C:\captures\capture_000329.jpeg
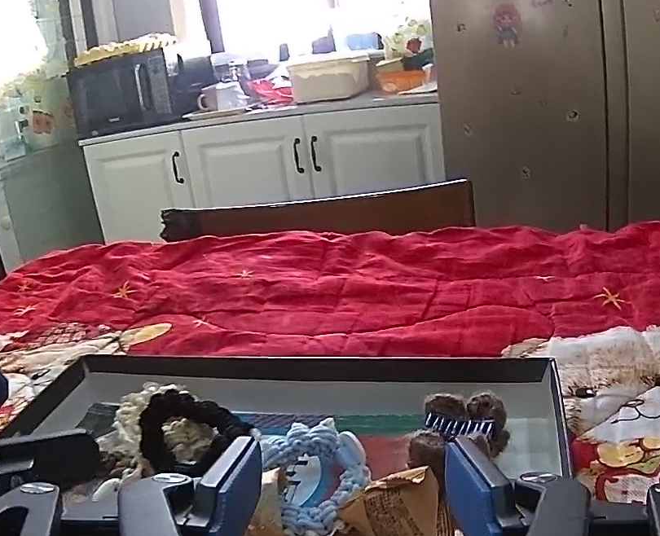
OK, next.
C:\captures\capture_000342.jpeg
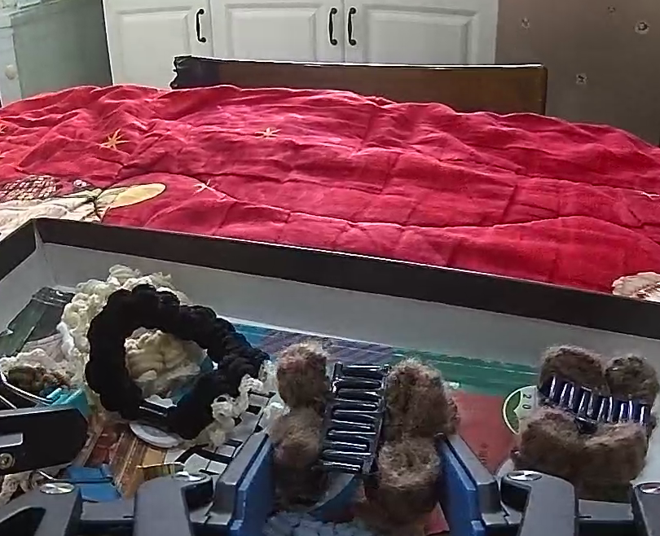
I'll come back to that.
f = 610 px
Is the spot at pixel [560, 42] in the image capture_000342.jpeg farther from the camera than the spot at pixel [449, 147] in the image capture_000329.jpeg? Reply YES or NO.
NO.

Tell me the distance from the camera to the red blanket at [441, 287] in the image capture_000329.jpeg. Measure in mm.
522 millimetres.

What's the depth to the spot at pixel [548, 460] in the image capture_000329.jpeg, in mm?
282 millimetres.

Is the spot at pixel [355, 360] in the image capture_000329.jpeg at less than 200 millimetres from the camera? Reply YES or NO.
NO.

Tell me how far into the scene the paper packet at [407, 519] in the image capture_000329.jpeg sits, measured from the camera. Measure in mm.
232 millimetres.

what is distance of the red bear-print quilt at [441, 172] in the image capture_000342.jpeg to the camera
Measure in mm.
387 millimetres.

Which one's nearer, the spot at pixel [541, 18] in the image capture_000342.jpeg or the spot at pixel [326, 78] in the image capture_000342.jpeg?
The spot at pixel [326, 78] in the image capture_000342.jpeg.

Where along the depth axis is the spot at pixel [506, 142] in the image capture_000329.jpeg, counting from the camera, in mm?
1354 millimetres.

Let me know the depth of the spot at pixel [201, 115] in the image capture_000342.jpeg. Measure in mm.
517 millimetres.

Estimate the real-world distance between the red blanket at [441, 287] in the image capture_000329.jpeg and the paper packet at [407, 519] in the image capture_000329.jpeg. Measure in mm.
309 millimetres.

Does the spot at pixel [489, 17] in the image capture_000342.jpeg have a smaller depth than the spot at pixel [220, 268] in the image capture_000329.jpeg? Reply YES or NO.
NO.

